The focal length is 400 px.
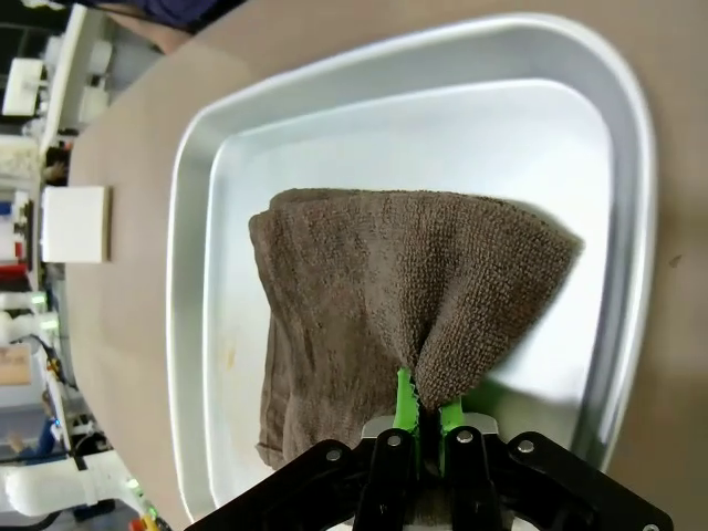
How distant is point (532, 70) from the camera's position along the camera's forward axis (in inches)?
4.99

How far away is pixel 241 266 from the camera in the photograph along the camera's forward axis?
26.0 centimetres

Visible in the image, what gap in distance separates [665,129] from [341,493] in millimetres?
149

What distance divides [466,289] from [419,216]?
3.2cm

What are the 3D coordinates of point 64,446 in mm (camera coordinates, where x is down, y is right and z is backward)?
(995, -1671, -1816)

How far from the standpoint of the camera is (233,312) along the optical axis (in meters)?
0.269

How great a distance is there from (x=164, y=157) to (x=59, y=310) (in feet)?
6.395

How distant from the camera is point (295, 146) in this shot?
220mm

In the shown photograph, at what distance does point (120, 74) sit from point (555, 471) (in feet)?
13.249

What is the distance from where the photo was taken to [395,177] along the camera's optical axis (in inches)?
6.91

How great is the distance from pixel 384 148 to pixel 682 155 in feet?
0.415

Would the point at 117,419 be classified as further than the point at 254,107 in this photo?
Yes

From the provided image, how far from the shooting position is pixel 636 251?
9.8 cm

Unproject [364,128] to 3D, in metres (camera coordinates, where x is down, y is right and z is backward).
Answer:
(-0.072, 0.008, -0.186)

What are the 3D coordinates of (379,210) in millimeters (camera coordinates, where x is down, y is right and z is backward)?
(-26, 13, -158)

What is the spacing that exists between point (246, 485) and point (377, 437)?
0.226 m

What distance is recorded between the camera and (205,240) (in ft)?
0.956

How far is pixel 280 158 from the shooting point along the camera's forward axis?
0.230m

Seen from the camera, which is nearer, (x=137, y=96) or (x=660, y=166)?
(x=660, y=166)

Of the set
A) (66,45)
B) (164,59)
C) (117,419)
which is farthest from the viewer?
(66,45)

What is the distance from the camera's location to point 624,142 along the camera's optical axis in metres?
0.108

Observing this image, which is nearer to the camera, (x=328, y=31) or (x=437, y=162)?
(x=437, y=162)

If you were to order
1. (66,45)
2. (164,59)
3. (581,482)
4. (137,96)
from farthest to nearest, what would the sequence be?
(66,45) > (137,96) > (164,59) > (581,482)
